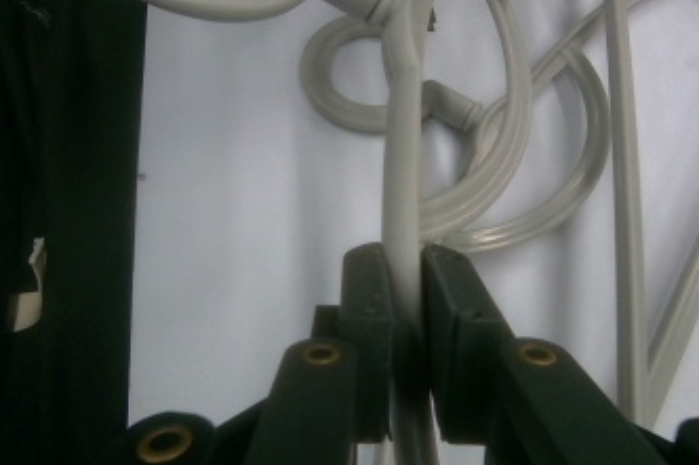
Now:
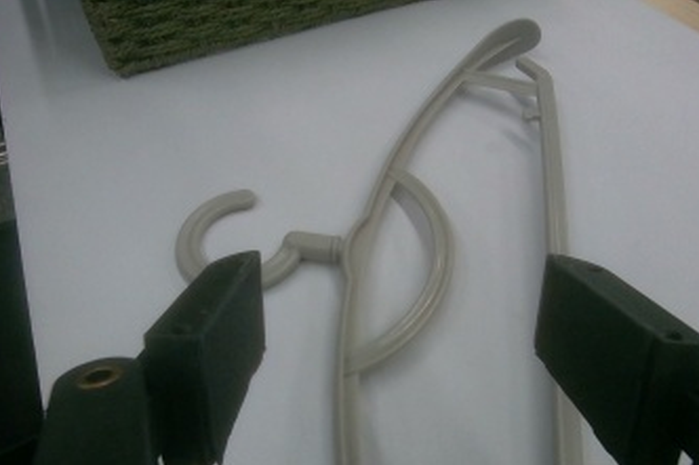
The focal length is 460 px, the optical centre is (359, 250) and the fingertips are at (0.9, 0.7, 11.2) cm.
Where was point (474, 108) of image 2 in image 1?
[694, 4]
